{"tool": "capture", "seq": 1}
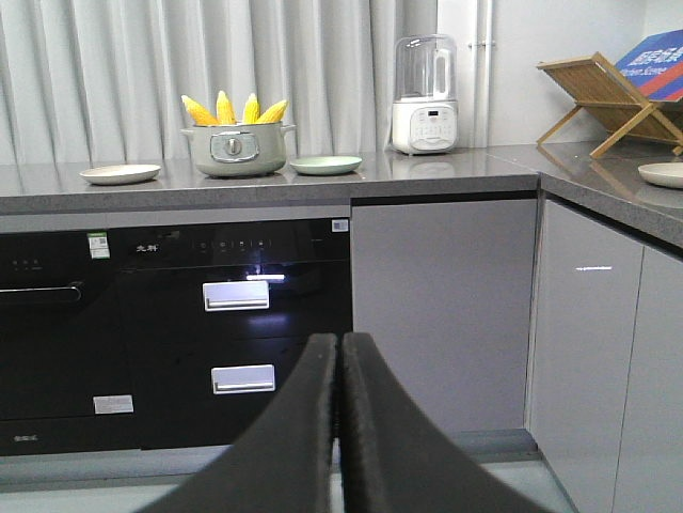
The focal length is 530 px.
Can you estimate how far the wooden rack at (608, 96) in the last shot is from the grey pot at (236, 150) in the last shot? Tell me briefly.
The distance is about 1.07 m.
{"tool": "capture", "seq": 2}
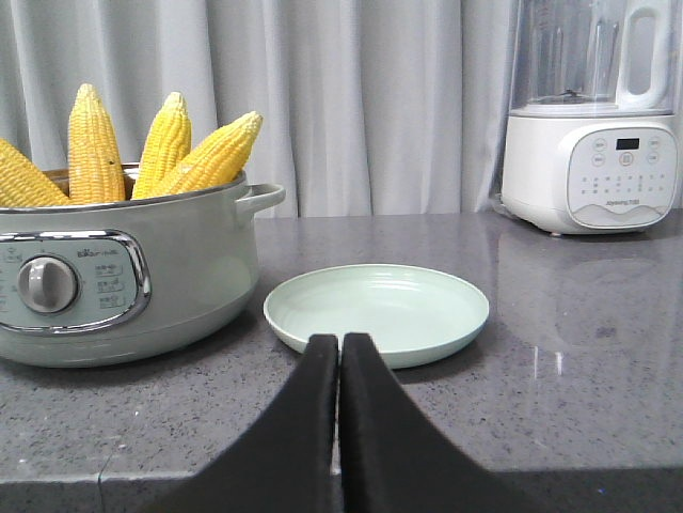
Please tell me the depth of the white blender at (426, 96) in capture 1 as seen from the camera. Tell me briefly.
I'd estimate 1.70 m.
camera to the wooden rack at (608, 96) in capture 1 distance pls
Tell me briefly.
It's 1.53 m away.
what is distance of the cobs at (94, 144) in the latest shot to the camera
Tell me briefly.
Somewhere near 0.53 m.
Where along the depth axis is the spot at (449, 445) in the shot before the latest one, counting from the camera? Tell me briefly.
Its depth is about 0.08 m.
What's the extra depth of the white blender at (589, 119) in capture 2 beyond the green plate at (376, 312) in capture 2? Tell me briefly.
The gap is 0.20 m.
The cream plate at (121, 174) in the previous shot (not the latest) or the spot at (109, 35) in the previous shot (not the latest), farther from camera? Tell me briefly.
It would be the spot at (109, 35) in the previous shot (not the latest).
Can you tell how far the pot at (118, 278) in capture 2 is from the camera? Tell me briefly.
Approximately 0.37 m.
